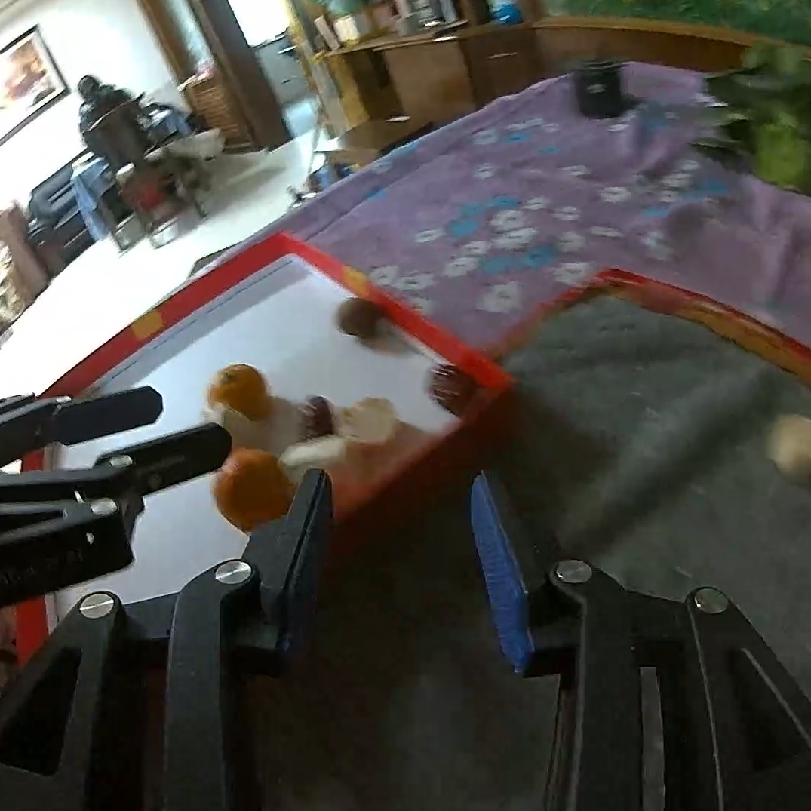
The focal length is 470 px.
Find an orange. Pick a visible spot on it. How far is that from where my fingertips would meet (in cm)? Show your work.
Where the fingertips would meet: at (399, 494), depth ≈ 12.9 cm
Orange: at (237, 387), depth ≈ 22.5 cm
Forward = object depth − fingertip depth = 22.5 − 12.9 = 9.6 cm
Right of the fingertips ≈ -8.1 cm
Down from the fingertips ≈ -2.6 cm
Distance = √(forward² + right² + down²) = √(9.6² + (-8.1)² + (-2.6)²) = 12.8 cm
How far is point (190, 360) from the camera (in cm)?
30.5
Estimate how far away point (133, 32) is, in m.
3.187
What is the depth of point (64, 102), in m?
3.079
